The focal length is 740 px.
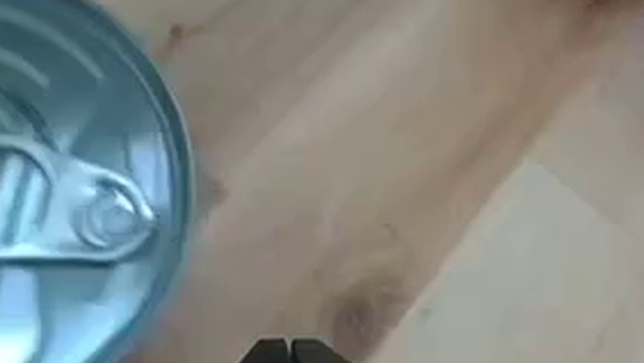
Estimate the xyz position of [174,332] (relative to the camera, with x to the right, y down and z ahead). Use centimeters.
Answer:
(-2.8, 2.9, 13.7)

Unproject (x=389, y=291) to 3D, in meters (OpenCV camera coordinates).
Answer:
(0.013, 0.023, 0.155)

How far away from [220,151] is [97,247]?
0.057 meters

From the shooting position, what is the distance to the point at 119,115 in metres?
0.115

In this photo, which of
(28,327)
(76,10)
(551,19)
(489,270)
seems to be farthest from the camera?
(551,19)

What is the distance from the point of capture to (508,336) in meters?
0.158

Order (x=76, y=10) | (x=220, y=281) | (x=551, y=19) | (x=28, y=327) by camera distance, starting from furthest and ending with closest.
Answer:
(x=551, y=19) > (x=220, y=281) > (x=76, y=10) > (x=28, y=327)

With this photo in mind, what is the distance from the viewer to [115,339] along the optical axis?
10.2 centimetres

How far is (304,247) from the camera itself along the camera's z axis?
154 millimetres

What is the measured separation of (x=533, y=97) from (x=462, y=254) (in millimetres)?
52

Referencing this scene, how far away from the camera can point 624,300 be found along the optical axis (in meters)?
0.172

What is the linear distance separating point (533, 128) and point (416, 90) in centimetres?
3.0

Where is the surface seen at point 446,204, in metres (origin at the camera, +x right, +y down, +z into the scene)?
(0.027, 0.005, 0.170)

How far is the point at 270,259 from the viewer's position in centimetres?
15.0

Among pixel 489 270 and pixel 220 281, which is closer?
pixel 220 281

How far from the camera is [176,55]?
6.61 inches

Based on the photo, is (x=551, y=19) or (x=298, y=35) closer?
(x=298, y=35)

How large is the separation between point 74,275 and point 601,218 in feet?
0.418

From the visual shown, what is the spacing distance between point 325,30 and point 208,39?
29mm

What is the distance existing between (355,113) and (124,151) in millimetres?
73

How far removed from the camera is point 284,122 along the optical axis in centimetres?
16.8

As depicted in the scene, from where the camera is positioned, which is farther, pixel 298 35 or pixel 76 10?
pixel 298 35

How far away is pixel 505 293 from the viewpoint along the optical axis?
16.3cm
